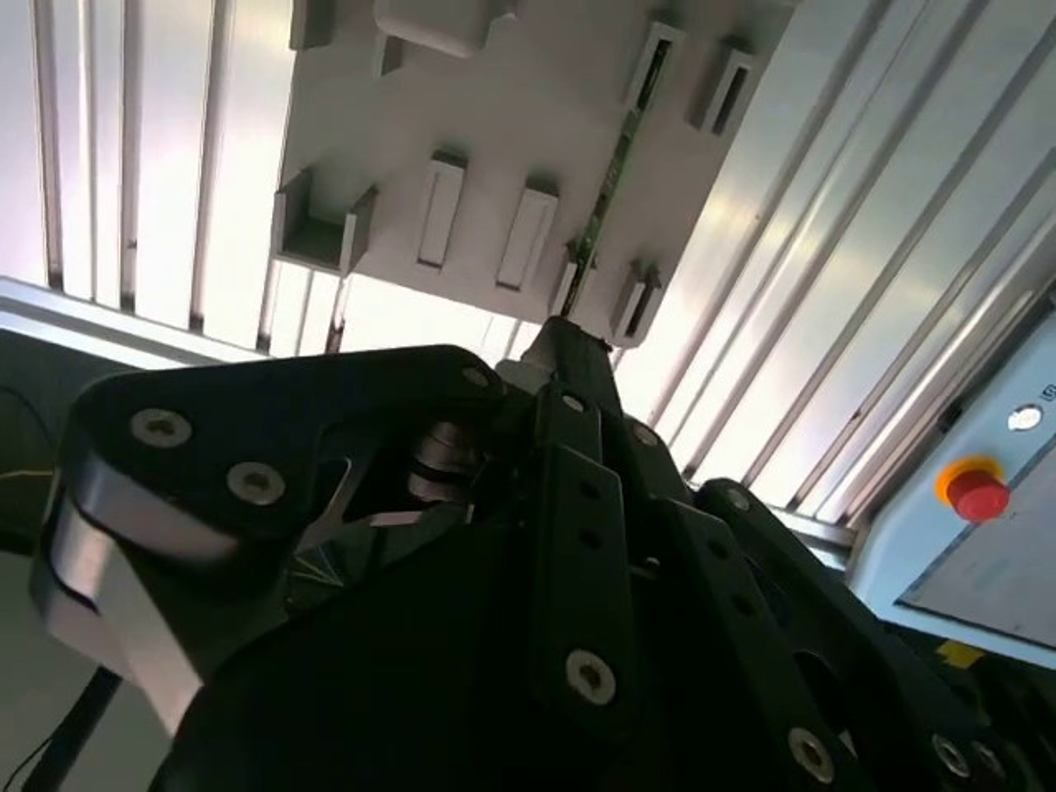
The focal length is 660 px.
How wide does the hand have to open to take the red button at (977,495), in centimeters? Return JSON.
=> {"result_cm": 3.1}
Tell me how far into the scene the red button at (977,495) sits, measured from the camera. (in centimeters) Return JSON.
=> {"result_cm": 36.5}
